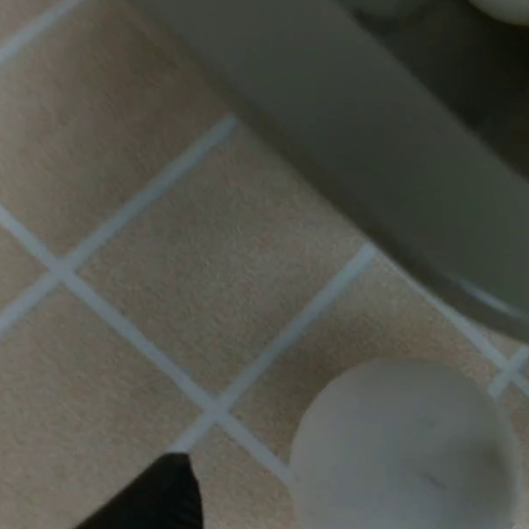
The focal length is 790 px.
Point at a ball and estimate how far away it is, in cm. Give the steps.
Position in the image: (403, 458)
Opposite edges: (293, 475), (520, 475)
Size in the image = 520 − 293 = 227 px
True size ≈ 3.8 cm
Depth = focal length × true size ÷ size in the image = 790 × 3.8 ÷ 227 = 13.2 cm
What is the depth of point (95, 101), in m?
0.162
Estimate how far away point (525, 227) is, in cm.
7.9
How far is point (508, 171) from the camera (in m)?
0.080
